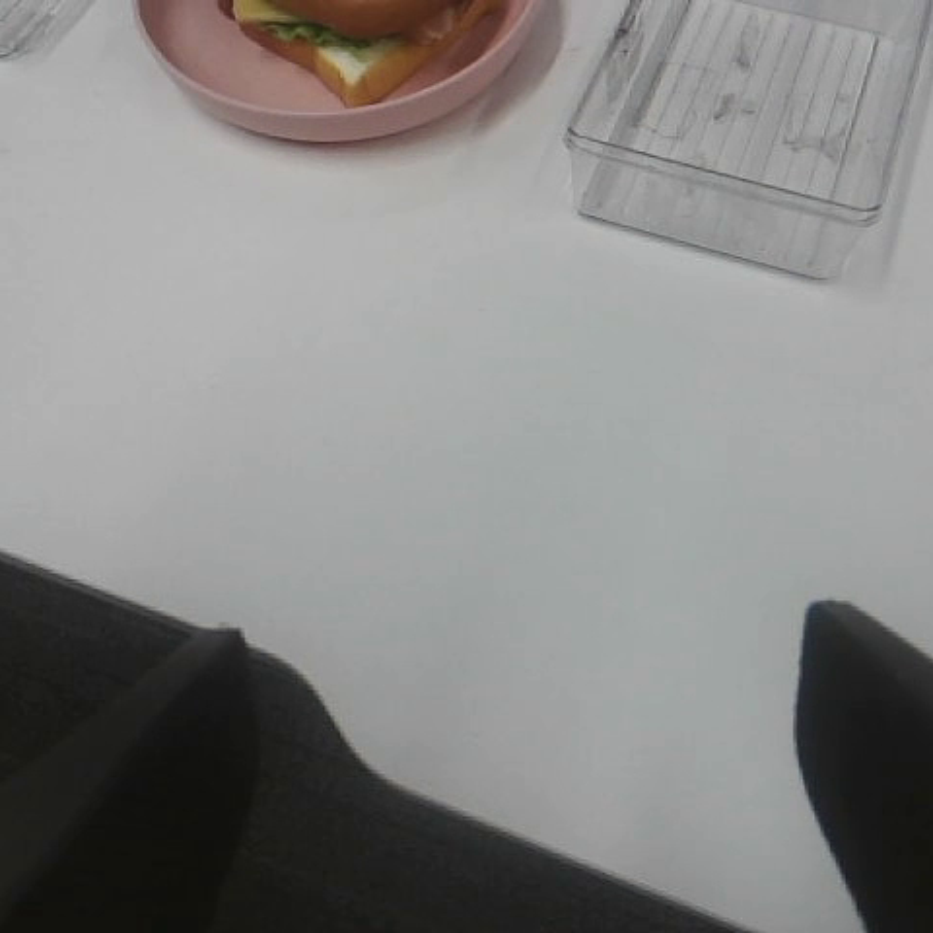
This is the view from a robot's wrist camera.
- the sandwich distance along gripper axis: 40.1 cm
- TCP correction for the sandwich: left: 6.1 cm and up: 7.7 cm
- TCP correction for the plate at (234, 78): left: 12.8 cm and up: 6.2 cm
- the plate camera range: 48.6 cm
